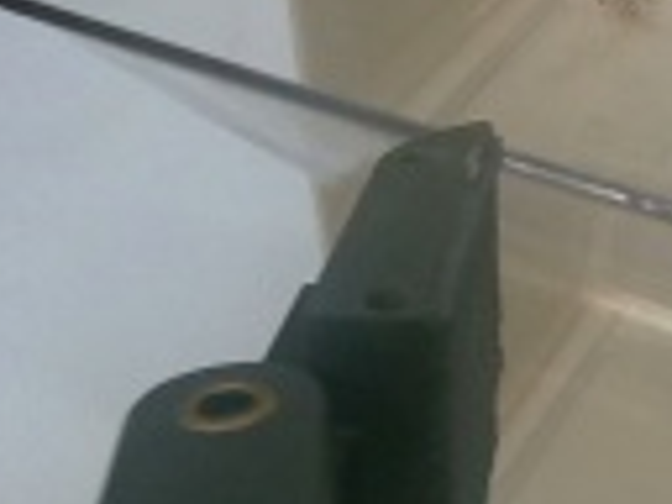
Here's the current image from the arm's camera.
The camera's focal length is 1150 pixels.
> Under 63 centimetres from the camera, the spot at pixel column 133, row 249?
yes
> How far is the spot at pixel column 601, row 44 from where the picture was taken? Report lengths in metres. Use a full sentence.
The spot at pixel column 601, row 44 is at a depth of 0.255 metres.
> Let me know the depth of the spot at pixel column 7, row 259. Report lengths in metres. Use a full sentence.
The distance from the camera to the spot at pixel column 7, row 259 is 0.464 metres.
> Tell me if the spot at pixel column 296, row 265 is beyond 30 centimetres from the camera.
yes
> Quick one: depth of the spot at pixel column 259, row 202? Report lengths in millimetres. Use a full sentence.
The spot at pixel column 259, row 202 appears at a camera distance of 446 millimetres.
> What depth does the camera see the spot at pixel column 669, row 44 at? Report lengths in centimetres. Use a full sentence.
The spot at pixel column 669, row 44 sits 24.9 centimetres from the camera.
